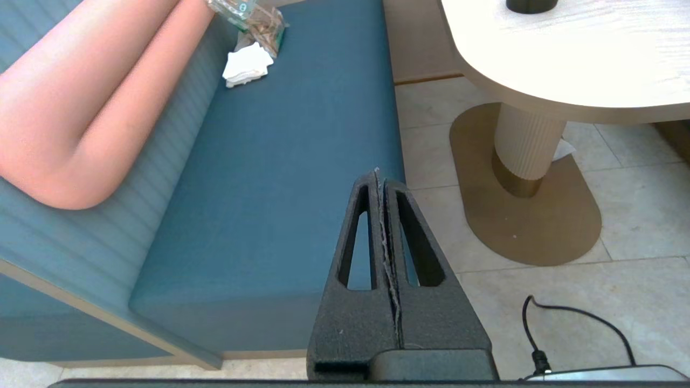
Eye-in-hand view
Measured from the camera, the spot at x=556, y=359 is 80.7 cm away.
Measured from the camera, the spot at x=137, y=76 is 73.6 cm away.
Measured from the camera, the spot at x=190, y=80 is 95.0 cm away.
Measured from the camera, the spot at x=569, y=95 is 34.4 cm away.
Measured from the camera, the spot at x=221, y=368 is 95.9 cm away.
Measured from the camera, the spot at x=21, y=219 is 52.7 cm away.
